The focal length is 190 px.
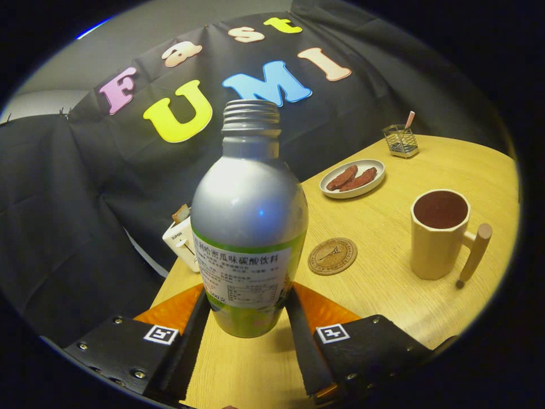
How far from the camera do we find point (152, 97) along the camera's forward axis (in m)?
0.601

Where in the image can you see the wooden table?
(391,307)

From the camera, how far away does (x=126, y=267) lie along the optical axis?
595 mm

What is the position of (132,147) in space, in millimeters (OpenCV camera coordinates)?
(-628, -315, 638)

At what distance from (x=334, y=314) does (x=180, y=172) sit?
2.583 ft

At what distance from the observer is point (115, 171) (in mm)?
643

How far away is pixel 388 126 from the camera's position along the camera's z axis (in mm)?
781

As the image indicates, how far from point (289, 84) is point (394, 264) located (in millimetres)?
873

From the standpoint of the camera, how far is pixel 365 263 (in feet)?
0.845

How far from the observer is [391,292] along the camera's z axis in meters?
0.186

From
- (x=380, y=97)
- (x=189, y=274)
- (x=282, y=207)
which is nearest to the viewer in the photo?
(x=282, y=207)

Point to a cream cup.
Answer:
[439, 238]

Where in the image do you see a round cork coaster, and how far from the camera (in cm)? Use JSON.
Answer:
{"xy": [332, 256], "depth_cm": 30.5}

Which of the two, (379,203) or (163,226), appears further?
(163,226)

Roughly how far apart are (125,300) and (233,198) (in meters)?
0.869

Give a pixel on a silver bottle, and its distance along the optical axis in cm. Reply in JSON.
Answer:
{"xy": [249, 216], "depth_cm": 7.2}

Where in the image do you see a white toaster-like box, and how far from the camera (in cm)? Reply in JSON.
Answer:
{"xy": [181, 241], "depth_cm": 40.7}

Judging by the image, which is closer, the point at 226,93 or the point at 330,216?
the point at 330,216

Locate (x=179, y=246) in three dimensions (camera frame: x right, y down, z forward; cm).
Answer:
(-22.7, 11.7, 40.5)

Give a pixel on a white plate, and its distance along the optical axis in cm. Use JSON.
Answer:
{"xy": [334, 193], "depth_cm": 47.2}

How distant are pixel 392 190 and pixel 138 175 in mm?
945

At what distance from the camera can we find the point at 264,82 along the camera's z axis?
674 millimetres

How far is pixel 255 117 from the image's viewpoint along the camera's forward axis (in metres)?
0.074
